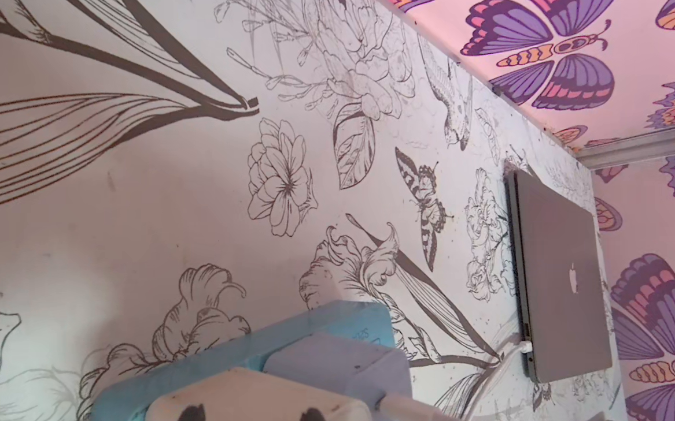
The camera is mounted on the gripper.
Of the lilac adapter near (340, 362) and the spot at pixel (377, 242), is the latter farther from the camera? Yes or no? Yes
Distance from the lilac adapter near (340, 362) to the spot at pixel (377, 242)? Roughly 14.7 cm
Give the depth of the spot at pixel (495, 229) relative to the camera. Roughly 45.8 cm
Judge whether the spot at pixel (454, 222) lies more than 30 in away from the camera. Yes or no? No
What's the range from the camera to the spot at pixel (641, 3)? Roughly 46.1 cm
